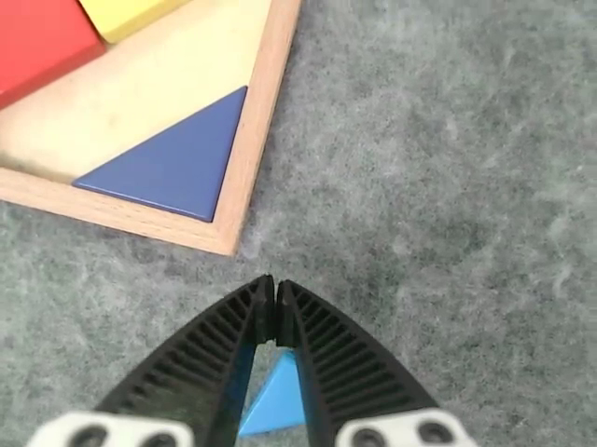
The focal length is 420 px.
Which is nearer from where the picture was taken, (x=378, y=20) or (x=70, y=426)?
(x=70, y=426)

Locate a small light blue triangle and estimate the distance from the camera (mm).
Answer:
(270, 411), 150 mm

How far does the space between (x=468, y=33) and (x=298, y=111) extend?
71mm

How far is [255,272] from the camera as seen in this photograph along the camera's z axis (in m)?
0.156

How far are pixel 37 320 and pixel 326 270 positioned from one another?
105 mm

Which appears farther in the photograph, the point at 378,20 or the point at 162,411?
the point at 378,20

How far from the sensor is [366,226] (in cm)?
15.9

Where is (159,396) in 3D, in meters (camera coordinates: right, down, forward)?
(-0.026, 0.035, 0.084)

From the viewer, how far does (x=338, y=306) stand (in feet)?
0.519

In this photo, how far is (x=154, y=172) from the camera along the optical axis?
0.146 meters

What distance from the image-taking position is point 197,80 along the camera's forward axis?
0.152 metres

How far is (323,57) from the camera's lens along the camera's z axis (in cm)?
15.7

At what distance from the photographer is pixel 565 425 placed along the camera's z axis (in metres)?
0.163

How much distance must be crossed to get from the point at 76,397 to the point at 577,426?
0.621 feet

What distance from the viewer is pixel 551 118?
161 mm

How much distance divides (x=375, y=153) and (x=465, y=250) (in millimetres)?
50

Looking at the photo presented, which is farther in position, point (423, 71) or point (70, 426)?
point (423, 71)

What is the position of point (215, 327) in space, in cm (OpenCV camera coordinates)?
(-2.0, 2.7, 10.7)
